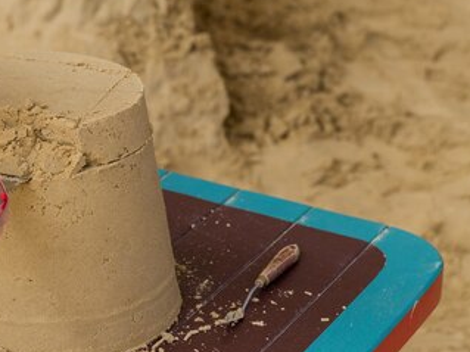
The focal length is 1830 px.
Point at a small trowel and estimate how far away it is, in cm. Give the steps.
Position in the image: (265, 280)
Endpoints: (226, 324), (296, 245)
Size in the image = √((296 - 226)² + (324 - 245)²) = 106 px
Actual size ≈ 11.9 cm
Depth = focal length · actual size / size in the image = 1830 · 11.9 / 106 = 205.4 cm
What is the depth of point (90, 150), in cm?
185.2
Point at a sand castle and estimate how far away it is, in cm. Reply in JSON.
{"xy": [56, 209], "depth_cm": 185.8}
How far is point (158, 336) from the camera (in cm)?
194.2
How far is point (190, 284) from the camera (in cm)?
204.1
